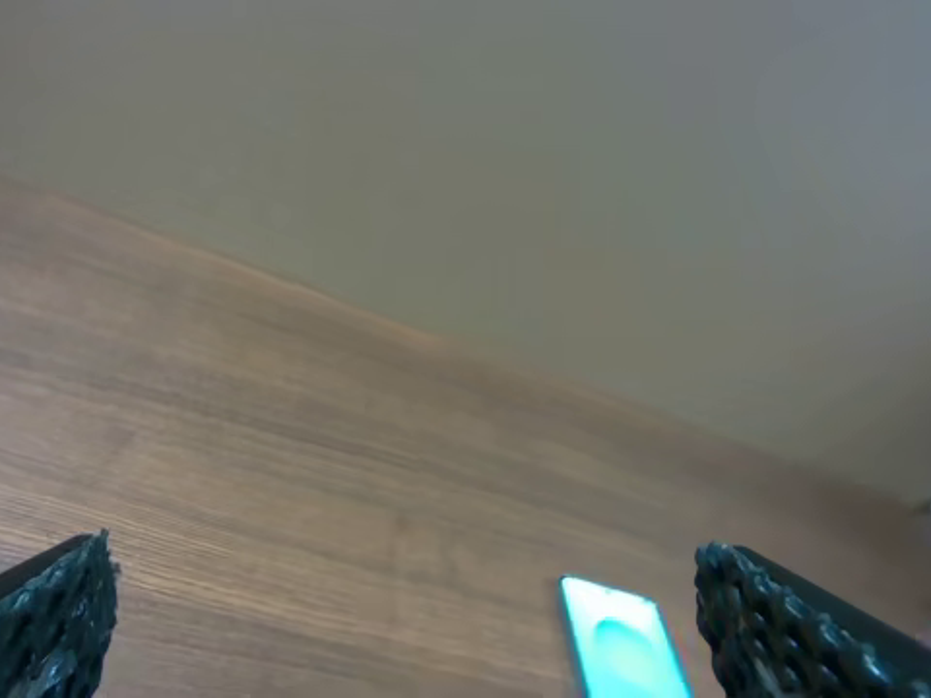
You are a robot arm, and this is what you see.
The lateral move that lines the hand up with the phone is 0.118 m right.
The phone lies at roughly 0.353 m from the camera.
